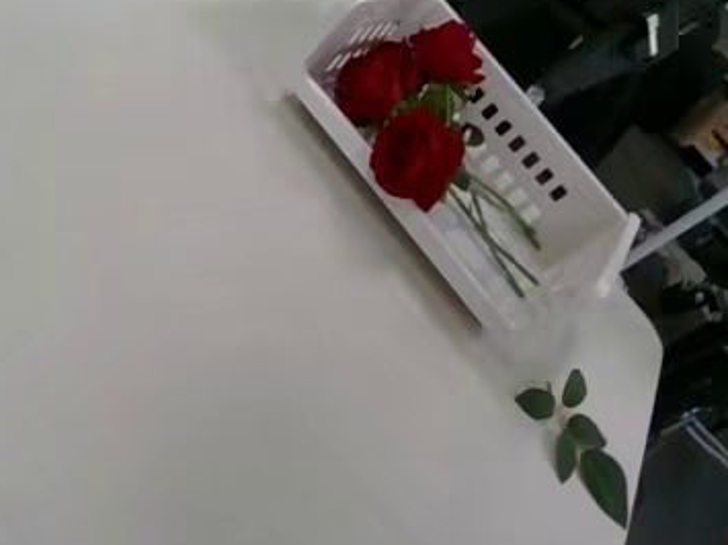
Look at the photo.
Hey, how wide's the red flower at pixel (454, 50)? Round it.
A grasp on the red flower at pixel (454, 50) requires a jaw opening of about 2 inches.

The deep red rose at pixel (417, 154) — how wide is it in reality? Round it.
From the image, the width of the deep red rose at pixel (417, 154) is estimated at 3 inches.

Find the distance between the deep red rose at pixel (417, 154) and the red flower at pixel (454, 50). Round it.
The vector from the deep red rose at pixel (417, 154) to the red flower at pixel (454, 50) has a length of 7 inches.

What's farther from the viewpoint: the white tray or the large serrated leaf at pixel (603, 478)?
Of the white tray and the large serrated leaf at pixel (603, 478), the more remote from the camera is the white tray.

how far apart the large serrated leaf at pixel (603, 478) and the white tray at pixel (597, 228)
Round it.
As the crow flies, the large serrated leaf at pixel (603, 478) to the white tray at pixel (597, 228) is 12 inches.

